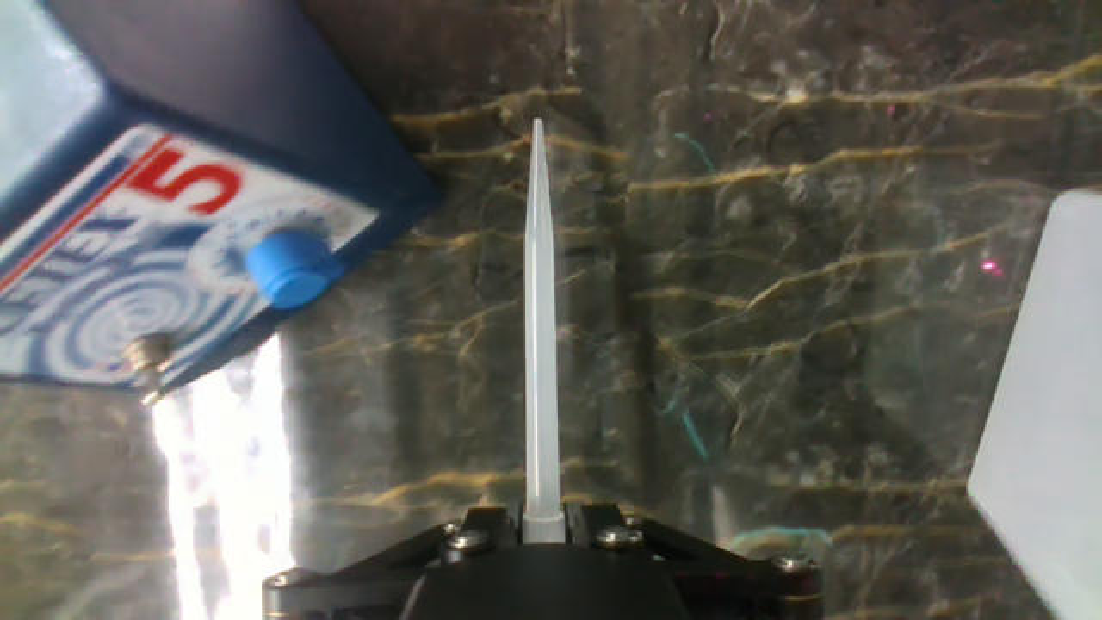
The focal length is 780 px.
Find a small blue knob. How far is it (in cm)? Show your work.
Position in the image: (293, 264)
Opposite edges: (260, 288), (326, 243)
Size in the image = sqrt((326 - 260)^2 + (288 - 243)^2) = 80 px
Real size ≈ 2.4 cm
Depth = focal length * real size / size in the image = 780 * 2.4 / 80 = 23.4 cm
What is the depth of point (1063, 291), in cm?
25.1
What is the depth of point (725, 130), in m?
0.279
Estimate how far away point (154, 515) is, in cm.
35.0
